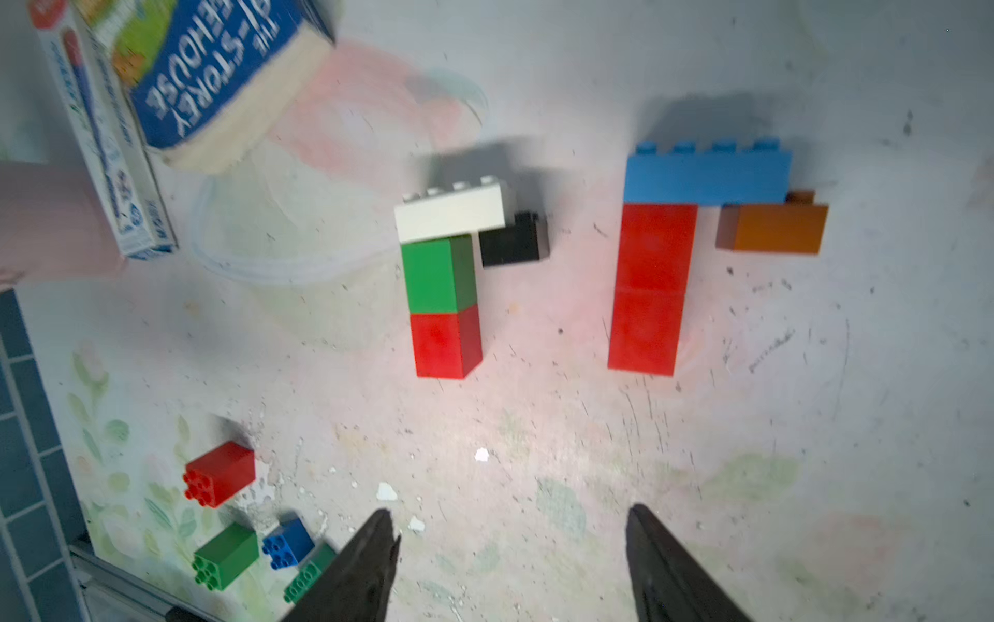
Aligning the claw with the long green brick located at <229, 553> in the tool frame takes 26.9 cm left and 25.4 cm down.
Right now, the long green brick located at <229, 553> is 39.8 cm from the gripper tips.
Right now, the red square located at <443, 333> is 12.9 cm from the gripper tips.
